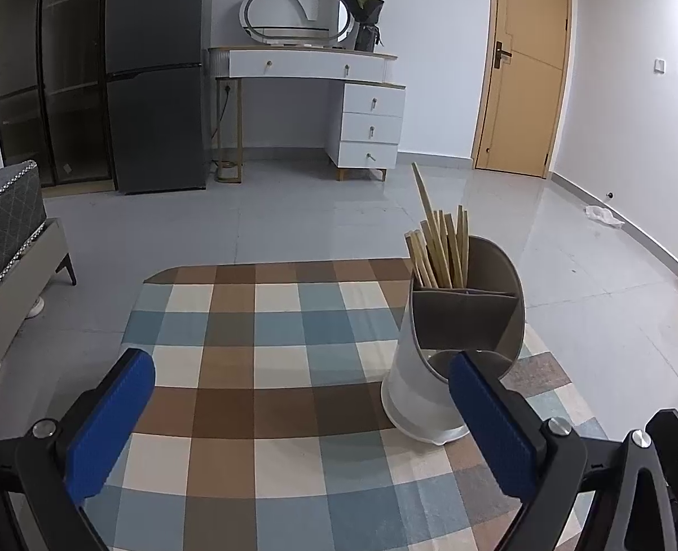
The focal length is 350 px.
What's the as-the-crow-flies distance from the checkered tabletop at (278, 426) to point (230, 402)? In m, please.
Approx. 0.057 meters.
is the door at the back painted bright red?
no, it's a light tan
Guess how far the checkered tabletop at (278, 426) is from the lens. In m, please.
Approx. 0.319 meters.
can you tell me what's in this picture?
a gripper with blue pads is over a checkered table with a holder of sticks on it, in a room with a white vanity, a dark cabinet and a door.
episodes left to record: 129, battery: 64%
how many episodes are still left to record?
there are 129 episodes left to record.
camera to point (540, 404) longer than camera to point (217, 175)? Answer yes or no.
No.
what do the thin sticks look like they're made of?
they look like wood or bamboo.
